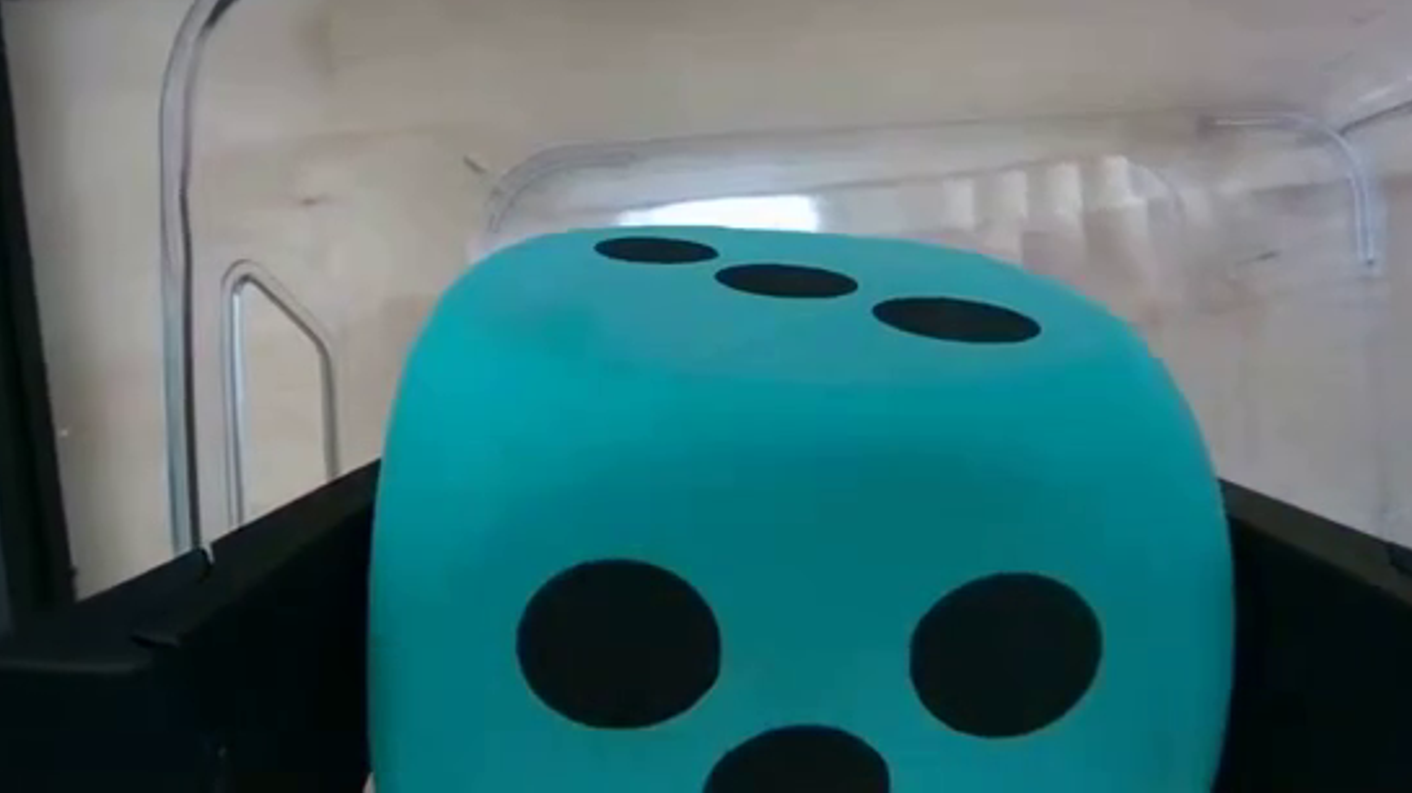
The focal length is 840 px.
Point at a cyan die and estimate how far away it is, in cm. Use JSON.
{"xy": [799, 537], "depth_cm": 6.4}
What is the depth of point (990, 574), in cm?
6.5
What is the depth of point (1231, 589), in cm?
7.5
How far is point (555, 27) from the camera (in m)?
0.21
